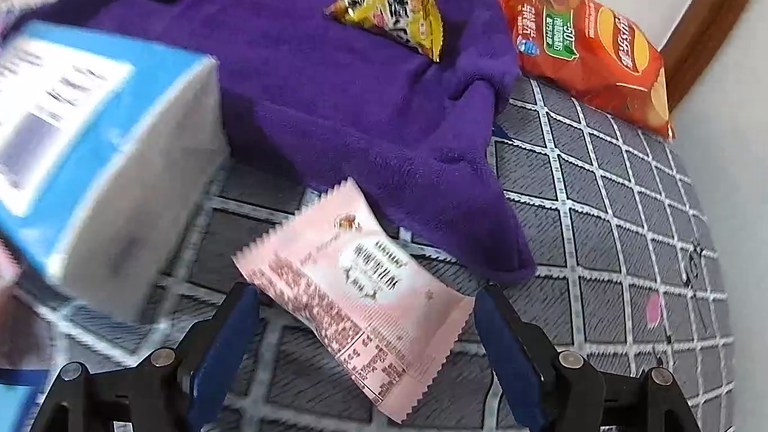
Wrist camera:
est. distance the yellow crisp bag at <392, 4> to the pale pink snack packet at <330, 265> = 16.3 cm
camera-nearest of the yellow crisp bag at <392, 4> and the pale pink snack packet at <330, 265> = the pale pink snack packet
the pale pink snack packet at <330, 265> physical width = 4.2 cm
